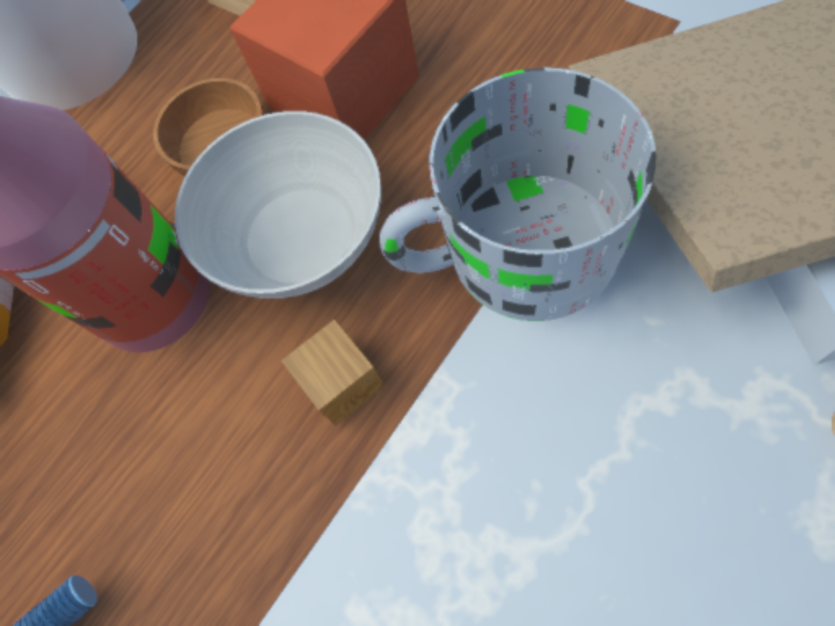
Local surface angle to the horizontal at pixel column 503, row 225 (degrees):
0 deg
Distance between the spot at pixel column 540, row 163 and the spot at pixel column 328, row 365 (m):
0.144 m
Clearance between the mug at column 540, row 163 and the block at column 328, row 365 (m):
0.035 m
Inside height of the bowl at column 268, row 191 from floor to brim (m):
0.035 m
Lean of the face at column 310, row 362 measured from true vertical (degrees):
90 deg
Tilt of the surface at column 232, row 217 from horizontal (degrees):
50 deg
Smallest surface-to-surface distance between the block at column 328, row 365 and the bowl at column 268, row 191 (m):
0.016 m
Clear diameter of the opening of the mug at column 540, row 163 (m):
0.083 m
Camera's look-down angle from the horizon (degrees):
66 deg
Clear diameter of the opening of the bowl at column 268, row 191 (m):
0.093 m
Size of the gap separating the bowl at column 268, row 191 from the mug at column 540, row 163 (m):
0.008 m
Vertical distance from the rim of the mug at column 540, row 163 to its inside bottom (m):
0.071 m
